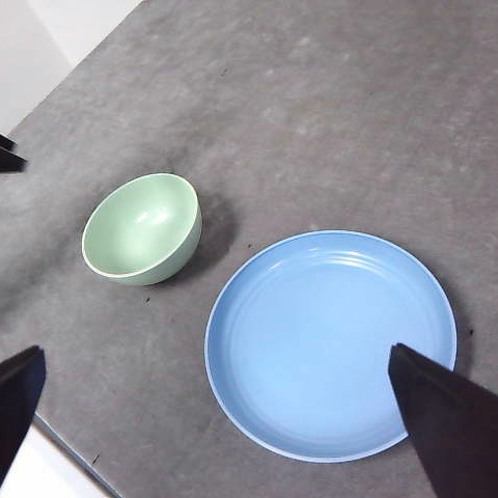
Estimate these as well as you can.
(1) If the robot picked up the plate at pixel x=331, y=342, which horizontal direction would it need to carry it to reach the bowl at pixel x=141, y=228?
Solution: left
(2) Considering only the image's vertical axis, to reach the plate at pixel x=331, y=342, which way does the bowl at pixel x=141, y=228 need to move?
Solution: down
